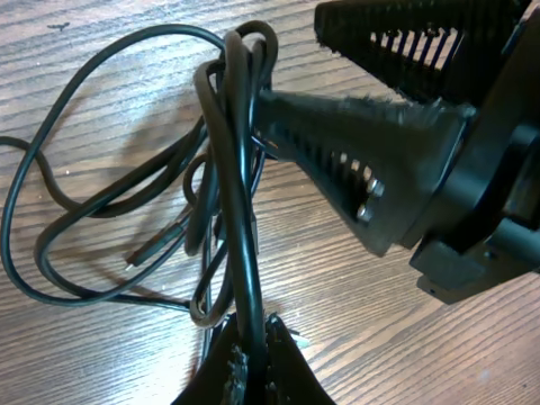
<question>Quick one: depth of the point at (379, 313)? In cm, please. Just the number.</question>
<answer>29.2</answer>
<question>Does the point at (262, 216) appear closer to the camera than the point at (421, 138) in this picture? True or false?</question>
<answer>False.</answer>
<question>the point at (533, 341) vs the point at (380, 135), which is further away</question>
<answer>point at (533, 341)</answer>
<question>Tell me the distance from the viewpoint to the point at (494, 122). In cm, please. Just the number.</question>
<answer>9.1</answer>
<question>The point at (16, 248) — depth? In cm, please. Just the number.</question>
<answer>19.4</answer>
